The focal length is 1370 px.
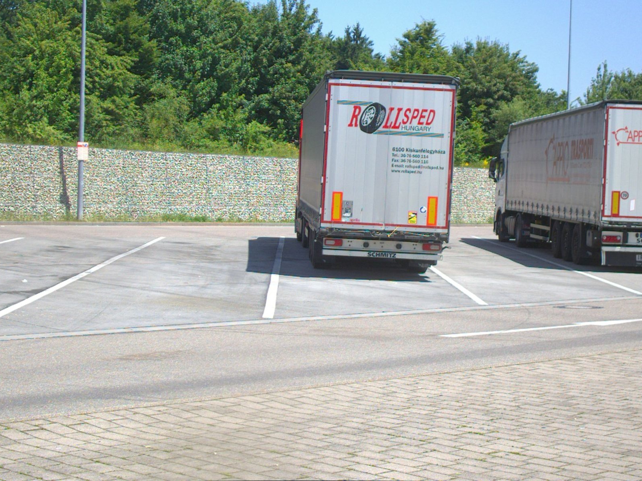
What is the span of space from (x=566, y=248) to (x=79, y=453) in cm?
3115

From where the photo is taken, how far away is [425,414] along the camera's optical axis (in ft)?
30.8

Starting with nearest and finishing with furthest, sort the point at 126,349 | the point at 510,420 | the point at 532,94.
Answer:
the point at 510,420 < the point at 126,349 < the point at 532,94

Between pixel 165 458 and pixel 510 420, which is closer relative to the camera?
pixel 165 458

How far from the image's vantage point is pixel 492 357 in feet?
45.7

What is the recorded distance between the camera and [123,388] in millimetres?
11018

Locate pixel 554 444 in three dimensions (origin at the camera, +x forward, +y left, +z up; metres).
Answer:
(8.42, -1.43, -1.24)

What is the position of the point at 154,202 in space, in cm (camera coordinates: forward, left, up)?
(5073, 614, 141)

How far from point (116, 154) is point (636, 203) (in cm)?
2311

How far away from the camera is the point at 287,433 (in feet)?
27.9

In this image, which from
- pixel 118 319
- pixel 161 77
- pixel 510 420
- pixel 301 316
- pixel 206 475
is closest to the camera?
pixel 206 475

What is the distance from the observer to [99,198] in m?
48.9

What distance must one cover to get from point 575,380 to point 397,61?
6134 centimetres

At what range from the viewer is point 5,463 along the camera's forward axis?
734 centimetres

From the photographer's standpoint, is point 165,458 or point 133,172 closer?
point 165,458

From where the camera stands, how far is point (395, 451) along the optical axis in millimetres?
7949

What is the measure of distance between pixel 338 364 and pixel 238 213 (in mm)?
40585

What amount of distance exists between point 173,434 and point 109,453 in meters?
0.70

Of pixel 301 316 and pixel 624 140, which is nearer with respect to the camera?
pixel 301 316

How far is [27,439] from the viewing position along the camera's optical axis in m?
7.97

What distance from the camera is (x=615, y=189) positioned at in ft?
104

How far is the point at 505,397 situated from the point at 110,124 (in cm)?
4339

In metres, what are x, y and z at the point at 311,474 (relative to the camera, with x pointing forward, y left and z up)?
(7.23, 0.05, -1.23)
